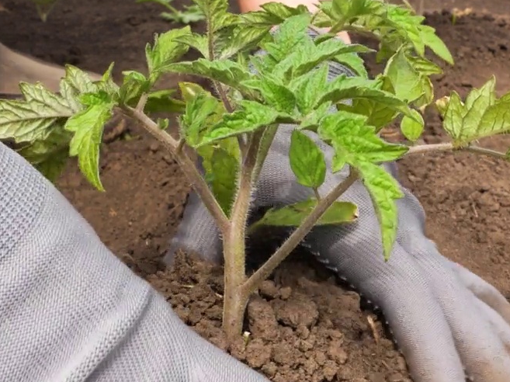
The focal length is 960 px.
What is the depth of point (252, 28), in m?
0.43
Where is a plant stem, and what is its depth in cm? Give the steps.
Pixel: (238, 242)
Endpoints: (228, 340), (251, 133)
Size in pixels = sqrt((251 - 228)^2 + (340 - 133)^2) = 208 px
Actual size ≈ 9.7 cm
Distance = focal length * actual size / size in pixels = 960 * 9.7 / 208 = 44.8 cm
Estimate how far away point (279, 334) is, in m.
0.47
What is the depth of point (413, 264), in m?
0.49
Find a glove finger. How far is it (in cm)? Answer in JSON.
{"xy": [424, 337], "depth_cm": 47.4}
